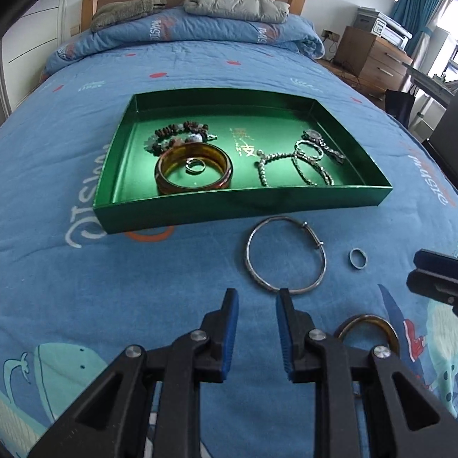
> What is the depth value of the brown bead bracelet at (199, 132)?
23.0 cm or so.
